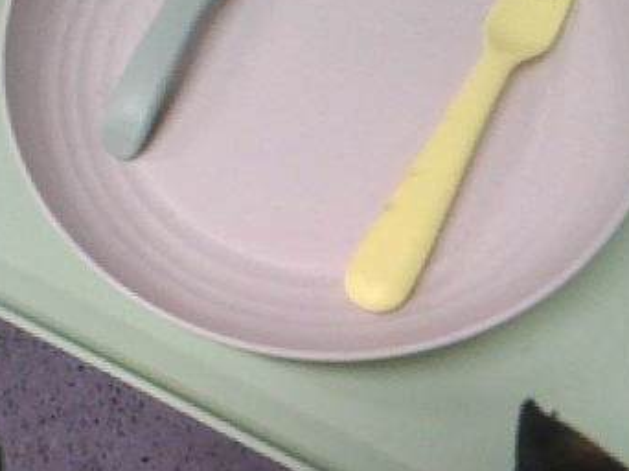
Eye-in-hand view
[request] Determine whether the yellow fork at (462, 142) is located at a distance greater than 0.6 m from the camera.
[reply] no
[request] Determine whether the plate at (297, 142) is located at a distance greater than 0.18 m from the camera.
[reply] yes
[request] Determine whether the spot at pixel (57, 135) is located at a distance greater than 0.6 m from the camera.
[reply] no
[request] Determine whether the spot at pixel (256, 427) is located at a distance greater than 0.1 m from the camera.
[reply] yes
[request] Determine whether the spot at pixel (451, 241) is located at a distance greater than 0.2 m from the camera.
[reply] yes
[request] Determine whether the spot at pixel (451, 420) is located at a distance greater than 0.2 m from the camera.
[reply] yes
